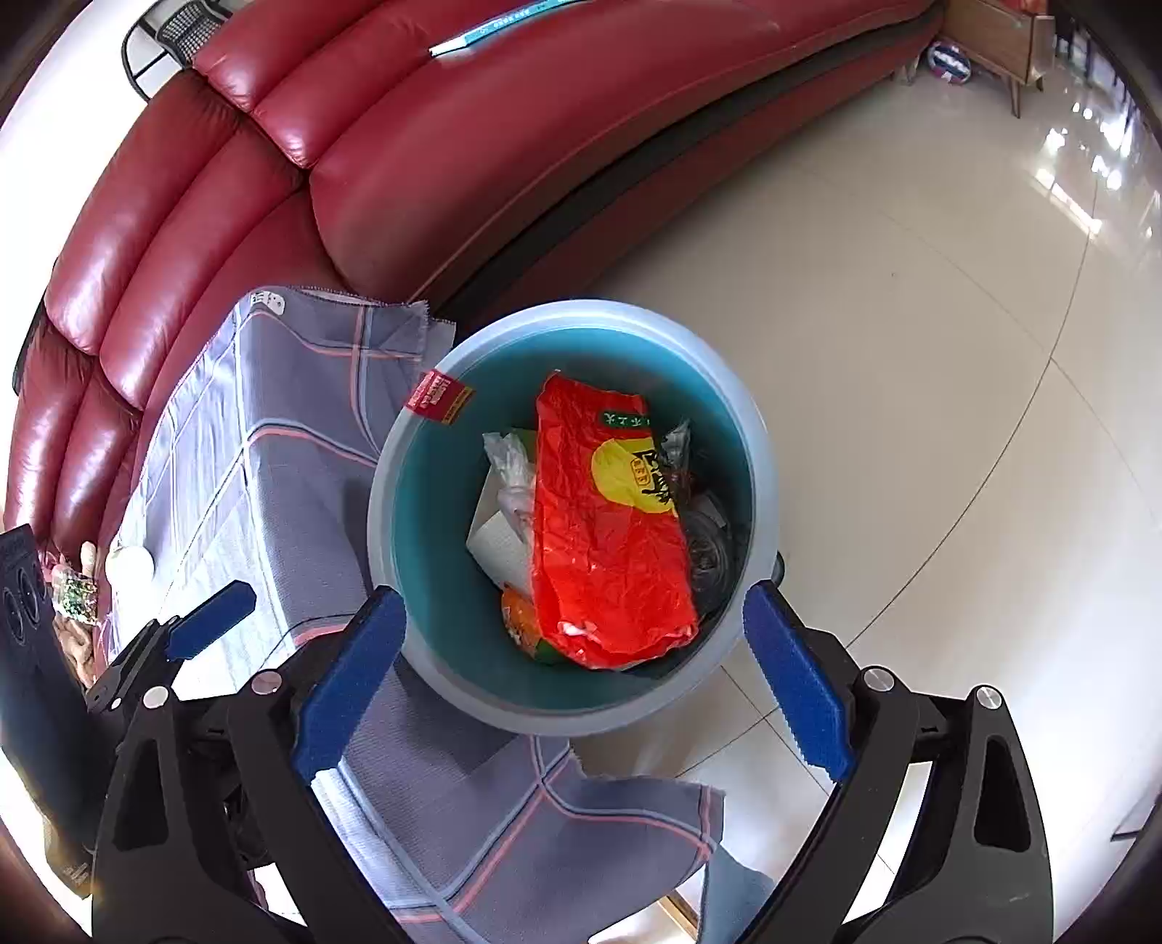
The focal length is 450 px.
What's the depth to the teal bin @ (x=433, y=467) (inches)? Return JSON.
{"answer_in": 11.6}

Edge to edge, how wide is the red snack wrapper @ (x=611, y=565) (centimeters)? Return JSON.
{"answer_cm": 7.4}

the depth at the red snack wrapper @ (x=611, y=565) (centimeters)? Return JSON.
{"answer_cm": 19.9}

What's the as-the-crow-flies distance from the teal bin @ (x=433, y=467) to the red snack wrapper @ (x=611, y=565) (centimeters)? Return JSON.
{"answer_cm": 15.5}

